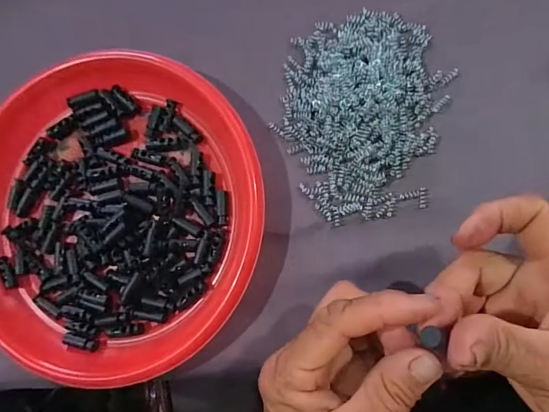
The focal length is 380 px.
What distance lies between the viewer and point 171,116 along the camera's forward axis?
0.297 metres

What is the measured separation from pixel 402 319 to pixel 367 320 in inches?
0.61

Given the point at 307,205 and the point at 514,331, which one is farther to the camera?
the point at 307,205

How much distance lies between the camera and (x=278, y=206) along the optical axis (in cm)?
27.7

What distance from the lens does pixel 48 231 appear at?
30.7cm

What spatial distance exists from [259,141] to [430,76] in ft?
0.417

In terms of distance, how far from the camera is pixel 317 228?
264 mm

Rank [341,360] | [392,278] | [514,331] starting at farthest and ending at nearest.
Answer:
[392,278]
[341,360]
[514,331]

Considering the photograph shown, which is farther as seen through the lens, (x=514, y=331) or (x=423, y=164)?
(x=423, y=164)

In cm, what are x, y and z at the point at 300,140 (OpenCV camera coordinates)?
(2.0, -4.6, 27.4)

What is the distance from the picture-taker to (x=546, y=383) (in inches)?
5.64

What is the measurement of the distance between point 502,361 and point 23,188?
0.340m

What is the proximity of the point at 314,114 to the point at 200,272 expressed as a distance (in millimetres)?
136

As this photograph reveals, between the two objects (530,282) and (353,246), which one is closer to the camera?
(530,282)

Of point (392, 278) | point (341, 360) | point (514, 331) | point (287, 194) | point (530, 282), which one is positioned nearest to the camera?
point (514, 331)

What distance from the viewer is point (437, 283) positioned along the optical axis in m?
0.180

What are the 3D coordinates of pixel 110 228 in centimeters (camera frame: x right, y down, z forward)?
(-11.3, 1.6, 28.3)

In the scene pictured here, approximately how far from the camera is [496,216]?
0.171m

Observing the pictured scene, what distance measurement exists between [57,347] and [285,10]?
0.294m

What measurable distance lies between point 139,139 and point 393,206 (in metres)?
0.195

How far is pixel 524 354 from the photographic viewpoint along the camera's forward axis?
0.484ft

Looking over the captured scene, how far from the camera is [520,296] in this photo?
17.6 cm

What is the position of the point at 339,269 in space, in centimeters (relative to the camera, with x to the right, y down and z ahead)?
(4.5, 4.3, 25.6)
